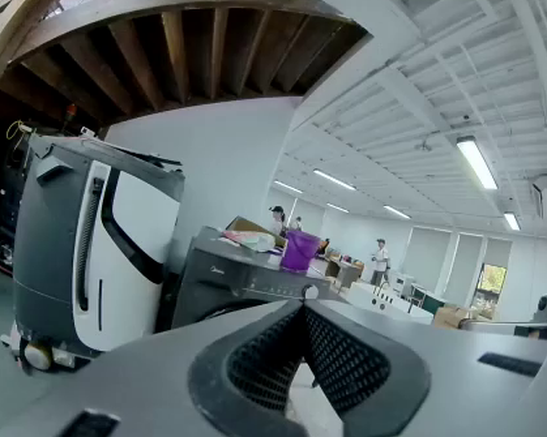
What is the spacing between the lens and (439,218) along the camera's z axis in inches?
159.11

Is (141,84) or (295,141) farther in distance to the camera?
(295,141)

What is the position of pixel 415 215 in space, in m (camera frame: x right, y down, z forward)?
(3.732, -0.011, 4.425)

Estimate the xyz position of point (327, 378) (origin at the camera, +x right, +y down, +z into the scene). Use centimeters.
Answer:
(2.4, 8.0, 8.1)

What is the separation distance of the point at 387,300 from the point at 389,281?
7.101 ft

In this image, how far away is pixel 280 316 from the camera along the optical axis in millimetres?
95

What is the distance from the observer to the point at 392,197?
167.55 inches

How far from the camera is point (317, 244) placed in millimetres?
876

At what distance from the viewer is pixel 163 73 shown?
4.021 ft

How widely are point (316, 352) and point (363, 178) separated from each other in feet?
14.233

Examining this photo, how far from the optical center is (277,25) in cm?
96.8

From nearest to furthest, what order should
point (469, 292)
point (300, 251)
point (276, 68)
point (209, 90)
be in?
point (300, 251) → point (276, 68) → point (209, 90) → point (469, 292)

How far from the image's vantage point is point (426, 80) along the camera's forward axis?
1.173 meters

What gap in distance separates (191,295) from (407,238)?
5.530m

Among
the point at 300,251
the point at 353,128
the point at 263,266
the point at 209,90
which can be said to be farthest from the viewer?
the point at 353,128

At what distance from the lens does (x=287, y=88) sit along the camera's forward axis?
1.869 metres

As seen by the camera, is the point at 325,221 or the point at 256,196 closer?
the point at 256,196

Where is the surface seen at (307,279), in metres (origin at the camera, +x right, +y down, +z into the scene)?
(0.136, 0.255, 0.793)

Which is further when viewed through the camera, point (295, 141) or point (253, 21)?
point (295, 141)

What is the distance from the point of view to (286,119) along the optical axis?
209.9cm

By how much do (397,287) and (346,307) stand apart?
18.504ft

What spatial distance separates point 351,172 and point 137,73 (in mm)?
3880

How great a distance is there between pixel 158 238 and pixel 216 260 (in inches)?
12.22
